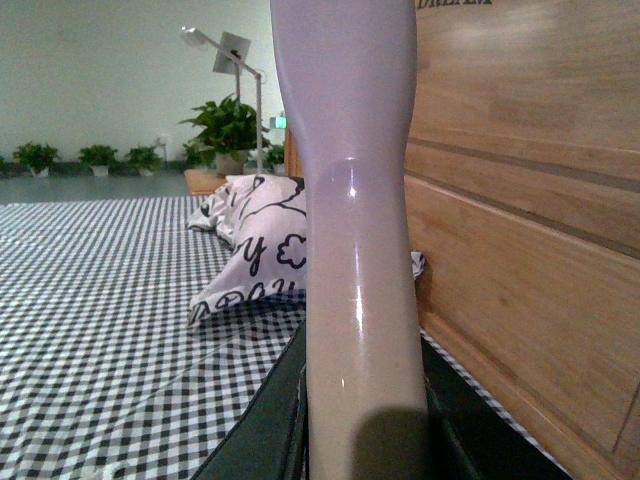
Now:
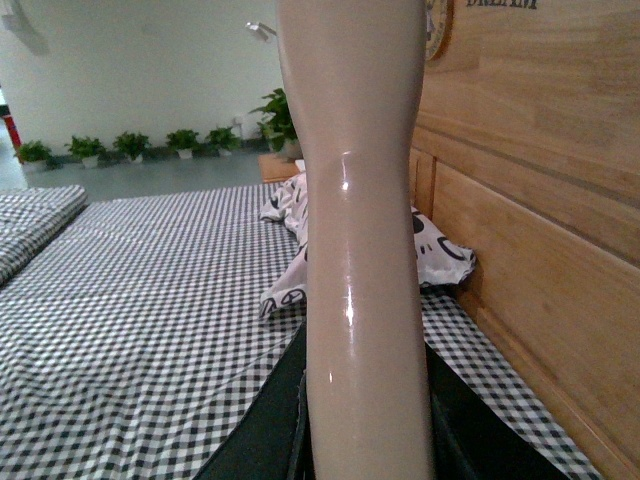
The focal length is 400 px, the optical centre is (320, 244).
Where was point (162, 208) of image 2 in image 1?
[71, 214]
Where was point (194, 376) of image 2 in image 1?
[103, 394]
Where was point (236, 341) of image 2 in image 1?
[159, 352]
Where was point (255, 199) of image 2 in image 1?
[182, 209]
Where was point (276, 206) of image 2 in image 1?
[207, 214]
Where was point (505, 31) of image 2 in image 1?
[458, 28]
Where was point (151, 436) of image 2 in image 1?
[37, 472]
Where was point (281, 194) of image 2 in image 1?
[213, 201]
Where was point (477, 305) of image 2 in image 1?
[425, 310]
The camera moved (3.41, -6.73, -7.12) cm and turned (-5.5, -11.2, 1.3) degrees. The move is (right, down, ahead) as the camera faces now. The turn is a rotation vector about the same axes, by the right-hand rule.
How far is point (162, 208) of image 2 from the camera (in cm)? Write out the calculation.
Match in image 1: (71, 214)
Lens distortion: small
Corrected for the turn = (71, 214) rotated by (5.5, 11.2, -1.3) degrees = (166, 184)
Parallax in y = 184 - 208 = -24 px
Pixels from centre = 184 - 244 = -60 px
Depth = (focal length * move down - pixels from centre * move ahead) / parallax = (400 * (-6.73) - (-60) * (-7.12)) / (-24) = (-2692 - 427.2) / (-24) = -3119.2 / (-24) = 130.0 cm
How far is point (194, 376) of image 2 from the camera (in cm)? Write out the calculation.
Match in image 1: (103, 394)
Lens distortion: small
Corrected for the turn = (103, 394) rotated by (5.5, 11.2, -1.3) degrees = (203, 345)
Parallax in y = 345 - 376 = -31 px
Pixels from centre = 345 - 244 = 101 px
Depth = (focal length * move down - pixels from centre * move ahead) / parallax = (400 * (-6.73) - 101 * (-7.12)) / (-31) = (-2692 - (-719.12)) / (-31) = -1972.88 / (-31) = 63.6 cm
